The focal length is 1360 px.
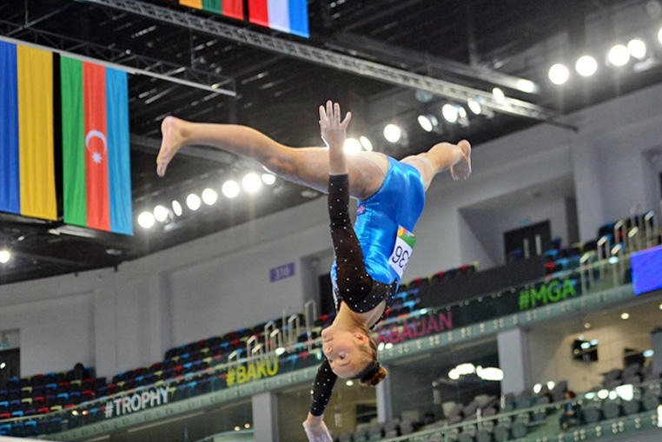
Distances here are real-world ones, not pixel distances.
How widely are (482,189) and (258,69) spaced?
218 inches

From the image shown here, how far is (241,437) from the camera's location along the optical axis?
27006 mm

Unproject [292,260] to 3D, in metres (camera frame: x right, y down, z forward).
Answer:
(-0.83, 0.84, 29.08)

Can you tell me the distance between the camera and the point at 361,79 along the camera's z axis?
24912 mm

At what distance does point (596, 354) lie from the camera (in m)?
24.1

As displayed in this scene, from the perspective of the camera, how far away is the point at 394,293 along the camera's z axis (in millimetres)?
6595

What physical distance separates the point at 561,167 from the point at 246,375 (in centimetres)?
710

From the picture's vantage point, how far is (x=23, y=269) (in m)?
32.0

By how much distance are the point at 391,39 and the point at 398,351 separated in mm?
5363

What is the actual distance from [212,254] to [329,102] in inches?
987

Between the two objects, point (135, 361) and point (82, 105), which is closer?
point (82, 105)

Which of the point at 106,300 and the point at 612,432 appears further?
the point at 106,300

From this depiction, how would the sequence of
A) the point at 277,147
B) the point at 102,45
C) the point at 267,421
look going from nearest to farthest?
the point at 277,147
the point at 102,45
the point at 267,421

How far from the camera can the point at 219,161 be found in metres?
27.1

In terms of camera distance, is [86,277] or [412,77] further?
[86,277]

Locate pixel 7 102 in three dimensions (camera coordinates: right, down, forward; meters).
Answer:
(-4.18, -1.54, 17.41)

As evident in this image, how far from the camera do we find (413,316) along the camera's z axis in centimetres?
2328

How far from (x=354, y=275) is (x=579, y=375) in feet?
61.5

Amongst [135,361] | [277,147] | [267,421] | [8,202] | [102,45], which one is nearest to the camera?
[277,147]

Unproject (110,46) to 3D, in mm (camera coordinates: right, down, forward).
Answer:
(-3626, -2875, 22201)

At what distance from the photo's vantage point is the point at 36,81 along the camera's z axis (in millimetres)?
17658

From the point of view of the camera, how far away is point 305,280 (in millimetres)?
28722

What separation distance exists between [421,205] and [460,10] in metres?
16.3
